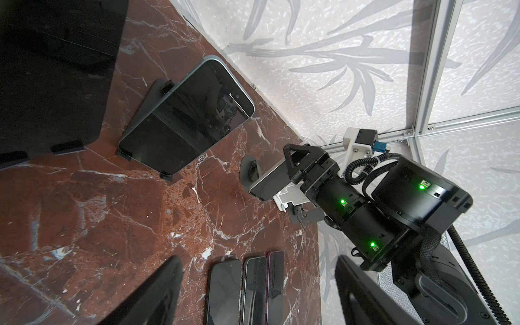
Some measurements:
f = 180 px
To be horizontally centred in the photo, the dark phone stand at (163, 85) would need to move right.
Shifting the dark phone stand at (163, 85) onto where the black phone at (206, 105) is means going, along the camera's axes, 8.7 cm to the right, 5.1 cm down and 8.1 cm back.
